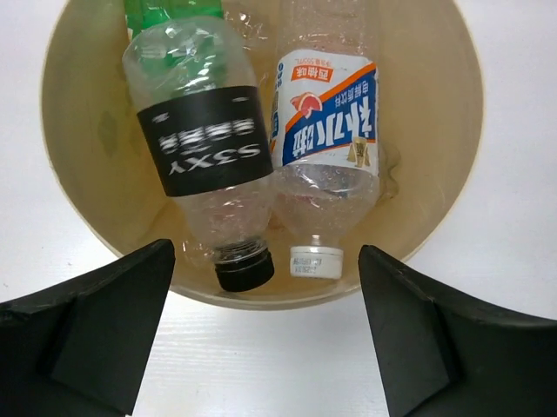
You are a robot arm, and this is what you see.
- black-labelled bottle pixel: (204, 143)
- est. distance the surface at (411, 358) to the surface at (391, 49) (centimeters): 21.2
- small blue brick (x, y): no small blue brick in this image
